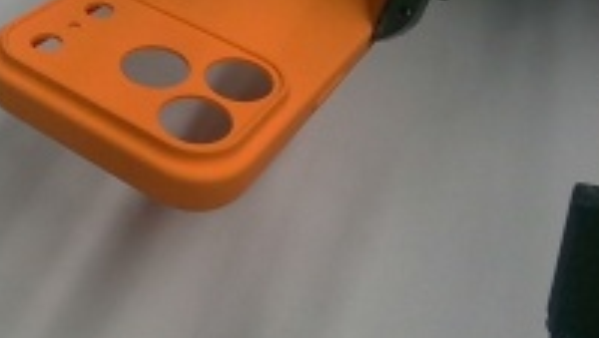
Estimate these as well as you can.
- How far is pixel (387, 46) from me, looking through this camera?
- approximately 0.311 metres
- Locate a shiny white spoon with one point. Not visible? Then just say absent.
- absent
- Pick the farther one: pixel (187, 273) or the case at (202, 46). Not visible? Then just say absent.
- pixel (187, 273)
